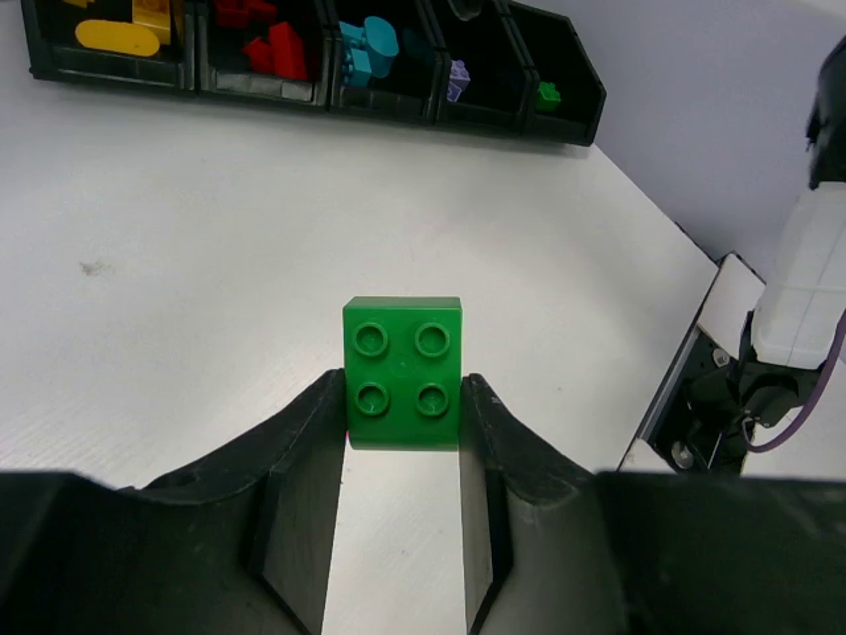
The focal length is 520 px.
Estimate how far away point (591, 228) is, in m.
0.649
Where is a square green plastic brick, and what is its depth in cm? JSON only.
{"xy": [401, 340], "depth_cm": 13.2}
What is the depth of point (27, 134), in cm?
40.7
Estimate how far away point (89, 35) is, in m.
0.428
